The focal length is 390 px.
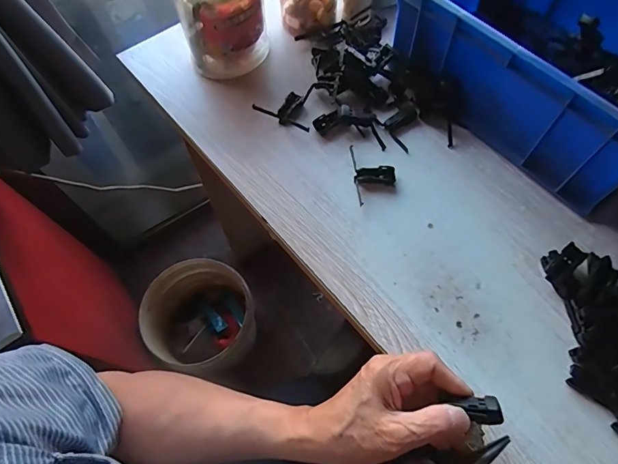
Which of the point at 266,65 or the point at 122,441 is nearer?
the point at 122,441

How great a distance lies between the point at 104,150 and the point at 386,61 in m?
0.835

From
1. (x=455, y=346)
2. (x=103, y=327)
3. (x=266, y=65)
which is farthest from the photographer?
(x=103, y=327)

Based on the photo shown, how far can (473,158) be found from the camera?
0.489m

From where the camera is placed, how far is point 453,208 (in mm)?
459

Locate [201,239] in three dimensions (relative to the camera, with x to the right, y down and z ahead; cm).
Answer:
(-35.3, 2.6, 129.0)

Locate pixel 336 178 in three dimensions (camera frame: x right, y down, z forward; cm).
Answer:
(3.5, -6.6, 48.2)

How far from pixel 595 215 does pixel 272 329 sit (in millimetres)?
885

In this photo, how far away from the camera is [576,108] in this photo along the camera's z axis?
378 mm

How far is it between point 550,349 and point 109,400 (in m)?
0.418

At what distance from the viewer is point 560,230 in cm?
44.4

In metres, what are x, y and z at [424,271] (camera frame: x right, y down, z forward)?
(0.126, 0.043, 0.426)

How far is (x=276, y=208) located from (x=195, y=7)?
0.262 m

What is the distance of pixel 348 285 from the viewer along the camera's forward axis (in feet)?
1.381

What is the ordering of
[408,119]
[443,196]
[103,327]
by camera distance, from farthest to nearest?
1. [103,327]
2. [408,119]
3. [443,196]

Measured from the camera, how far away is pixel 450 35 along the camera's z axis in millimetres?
445

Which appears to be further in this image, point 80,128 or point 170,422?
point 80,128

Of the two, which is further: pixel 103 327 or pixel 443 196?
pixel 103 327

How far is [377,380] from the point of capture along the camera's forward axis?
1.037 ft

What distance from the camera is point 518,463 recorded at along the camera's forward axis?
1.121 ft

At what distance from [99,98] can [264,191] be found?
35.4cm

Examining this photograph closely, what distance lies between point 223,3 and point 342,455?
1.624ft

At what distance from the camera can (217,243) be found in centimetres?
130.3
